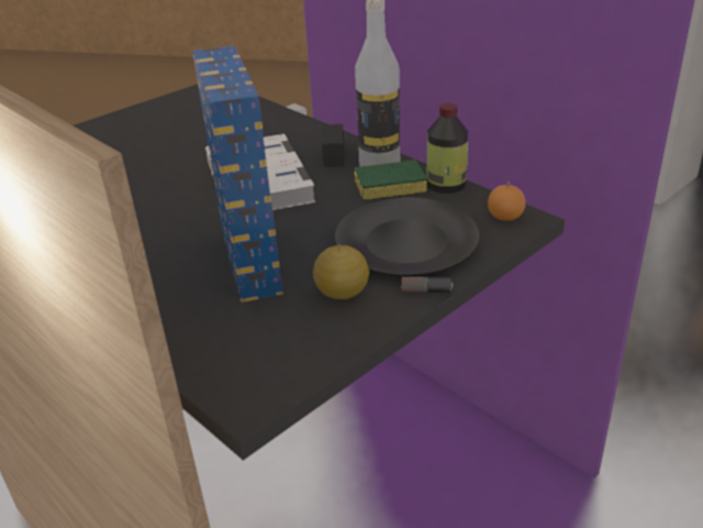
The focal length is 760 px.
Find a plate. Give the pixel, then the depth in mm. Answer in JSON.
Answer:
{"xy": [409, 234], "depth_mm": 1208}

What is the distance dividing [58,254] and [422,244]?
1.875ft

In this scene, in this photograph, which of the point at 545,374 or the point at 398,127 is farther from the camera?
the point at 545,374

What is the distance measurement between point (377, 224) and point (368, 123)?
8.41 inches

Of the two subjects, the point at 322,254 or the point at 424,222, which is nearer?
the point at 322,254

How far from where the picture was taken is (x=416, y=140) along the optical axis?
1.85 meters

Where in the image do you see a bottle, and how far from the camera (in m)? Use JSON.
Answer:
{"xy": [377, 94], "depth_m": 1.309}

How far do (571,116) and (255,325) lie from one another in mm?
815

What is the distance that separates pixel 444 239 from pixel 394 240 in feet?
0.26

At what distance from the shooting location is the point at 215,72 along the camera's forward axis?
100.5 centimetres

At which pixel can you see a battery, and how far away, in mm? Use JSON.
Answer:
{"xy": [426, 284], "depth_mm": 1074}

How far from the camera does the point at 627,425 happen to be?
2034 mm

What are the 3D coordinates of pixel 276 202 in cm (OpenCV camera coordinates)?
(-12.6, -10.3, 129.7)

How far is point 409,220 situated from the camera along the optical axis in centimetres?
124.5

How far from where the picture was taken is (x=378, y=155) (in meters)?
1.38

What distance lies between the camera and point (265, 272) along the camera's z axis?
107.2cm

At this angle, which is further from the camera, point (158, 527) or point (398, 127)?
point (398, 127)

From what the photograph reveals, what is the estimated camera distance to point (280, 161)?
1.38 metres

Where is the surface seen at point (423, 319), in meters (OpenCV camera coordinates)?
(0.099, 0.076, 1.043)

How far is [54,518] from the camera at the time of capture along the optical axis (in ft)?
5.09
